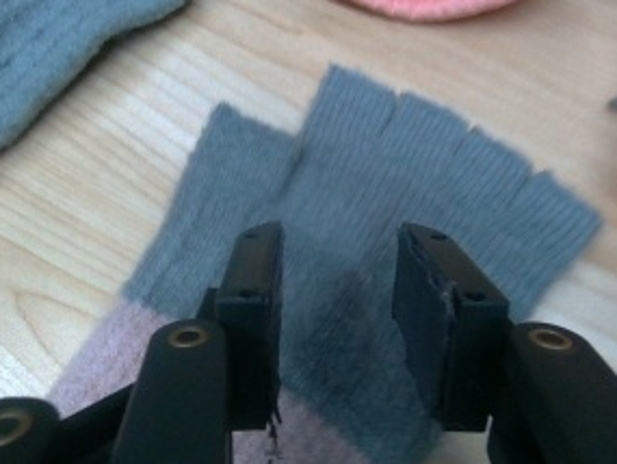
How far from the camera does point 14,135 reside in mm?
150

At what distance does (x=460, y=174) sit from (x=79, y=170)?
119 mm

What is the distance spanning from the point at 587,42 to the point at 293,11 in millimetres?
108

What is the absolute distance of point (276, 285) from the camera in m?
0.082

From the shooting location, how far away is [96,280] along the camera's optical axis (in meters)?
0.138

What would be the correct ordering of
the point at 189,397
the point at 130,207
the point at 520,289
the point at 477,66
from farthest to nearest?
the point at 477,66
the point at 130,207
the point at 520,289
the point at 189,397

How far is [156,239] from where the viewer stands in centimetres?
14.0

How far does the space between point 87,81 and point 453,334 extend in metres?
0.155

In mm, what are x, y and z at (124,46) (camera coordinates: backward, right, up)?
(-171, -68, 68)

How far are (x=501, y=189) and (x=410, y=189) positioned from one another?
2.4 cm

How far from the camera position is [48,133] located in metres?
0.157

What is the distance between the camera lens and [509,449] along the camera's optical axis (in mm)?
64

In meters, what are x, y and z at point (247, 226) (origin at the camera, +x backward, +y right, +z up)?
(-0.127, -0.017, 0.001)

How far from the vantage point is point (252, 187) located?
128mm

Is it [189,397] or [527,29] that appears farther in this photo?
[527,29]

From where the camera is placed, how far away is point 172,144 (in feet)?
0.513

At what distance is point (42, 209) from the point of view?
0.147 metres

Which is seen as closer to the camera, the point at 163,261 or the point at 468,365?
the point at 468,365

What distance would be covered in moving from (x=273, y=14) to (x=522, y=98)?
0.312 ft

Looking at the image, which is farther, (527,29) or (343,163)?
(527,29)

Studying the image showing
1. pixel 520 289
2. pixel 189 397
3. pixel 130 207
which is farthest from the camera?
pixel 130 207

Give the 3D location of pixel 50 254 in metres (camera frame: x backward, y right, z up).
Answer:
(-0.141, -0.079, -0.007)

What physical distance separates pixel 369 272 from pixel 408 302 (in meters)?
0.024
